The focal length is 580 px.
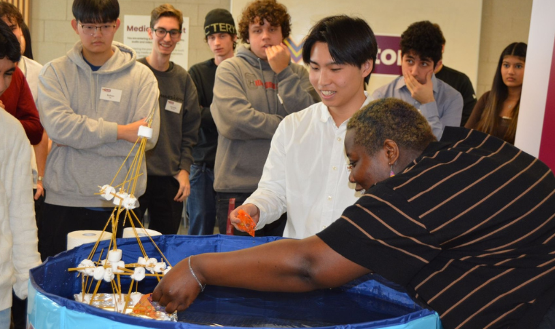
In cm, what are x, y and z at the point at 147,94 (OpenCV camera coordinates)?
(-66, -35, 289)

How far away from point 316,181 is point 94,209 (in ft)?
4.02

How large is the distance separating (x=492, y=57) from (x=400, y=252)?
7.36 m

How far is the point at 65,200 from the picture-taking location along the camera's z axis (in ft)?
8.92

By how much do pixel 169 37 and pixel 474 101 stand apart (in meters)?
2.55

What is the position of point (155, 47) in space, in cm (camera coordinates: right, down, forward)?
(-76, -73, 358)

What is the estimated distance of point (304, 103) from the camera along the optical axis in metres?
3.16

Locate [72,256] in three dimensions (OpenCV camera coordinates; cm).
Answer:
(-58, 26, 161)

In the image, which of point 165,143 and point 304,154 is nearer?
point 304,154

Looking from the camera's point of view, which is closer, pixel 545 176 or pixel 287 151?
pixel 545 176

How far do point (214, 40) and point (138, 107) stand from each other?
137cm

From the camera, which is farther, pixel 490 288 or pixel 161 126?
pixel 161 126

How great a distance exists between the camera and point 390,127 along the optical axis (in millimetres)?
1477

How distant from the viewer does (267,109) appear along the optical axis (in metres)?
3.27

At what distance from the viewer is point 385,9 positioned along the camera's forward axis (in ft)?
25.0

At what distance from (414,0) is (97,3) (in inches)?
225

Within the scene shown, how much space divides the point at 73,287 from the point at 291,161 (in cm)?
89

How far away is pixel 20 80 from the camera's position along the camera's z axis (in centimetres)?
278

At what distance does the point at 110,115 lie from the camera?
281 centimetres

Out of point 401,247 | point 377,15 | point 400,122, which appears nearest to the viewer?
point 401,247

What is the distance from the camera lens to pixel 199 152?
3.98 metres

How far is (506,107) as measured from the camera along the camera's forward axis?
3.92 metres

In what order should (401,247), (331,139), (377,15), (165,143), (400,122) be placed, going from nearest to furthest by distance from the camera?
(401,247) < (400,122) < (331,139) < (165,143) < (377,15)
